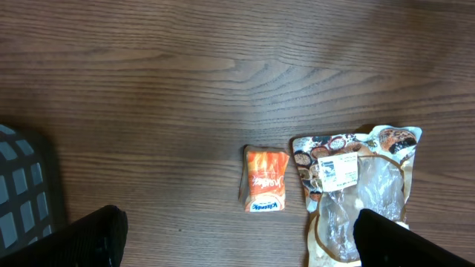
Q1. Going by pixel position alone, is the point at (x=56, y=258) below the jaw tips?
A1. Yes

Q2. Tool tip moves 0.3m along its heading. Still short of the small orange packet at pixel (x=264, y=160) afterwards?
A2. No

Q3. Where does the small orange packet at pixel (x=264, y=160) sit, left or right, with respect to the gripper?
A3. Right

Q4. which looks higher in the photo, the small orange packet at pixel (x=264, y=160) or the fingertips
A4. The small orange packet at pixel (x=264, y=160)

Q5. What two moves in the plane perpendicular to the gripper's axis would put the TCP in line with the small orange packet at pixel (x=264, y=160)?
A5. Right by 0.030m, then down by 0.077m

